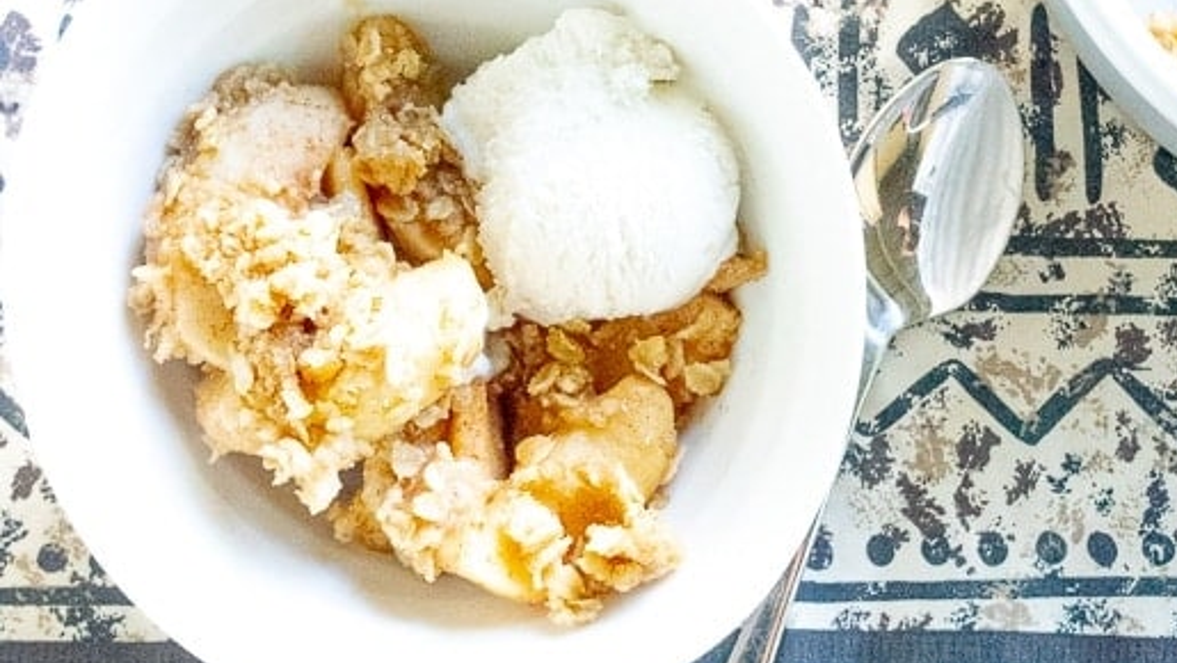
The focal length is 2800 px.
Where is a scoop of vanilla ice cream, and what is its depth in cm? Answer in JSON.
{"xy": [595, 172], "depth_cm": 51.8}
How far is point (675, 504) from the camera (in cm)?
52.8
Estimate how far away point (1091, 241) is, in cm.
58.2
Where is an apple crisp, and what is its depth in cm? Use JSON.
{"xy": [414, 337], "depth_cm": 49.7}
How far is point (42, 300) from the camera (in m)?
0.492
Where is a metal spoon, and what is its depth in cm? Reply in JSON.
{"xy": [910, 280], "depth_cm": 56.9}
